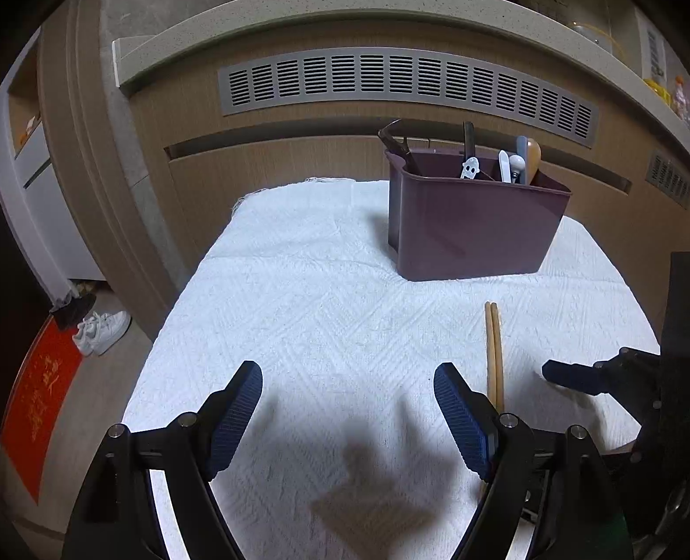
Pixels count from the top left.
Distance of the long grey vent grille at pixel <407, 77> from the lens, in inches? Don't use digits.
Eleven inches.

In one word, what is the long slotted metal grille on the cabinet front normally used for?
Ventilation

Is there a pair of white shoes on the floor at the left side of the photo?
Yes, there is.

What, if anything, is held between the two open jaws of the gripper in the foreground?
Nothing is held between the gripper's two open jaws.

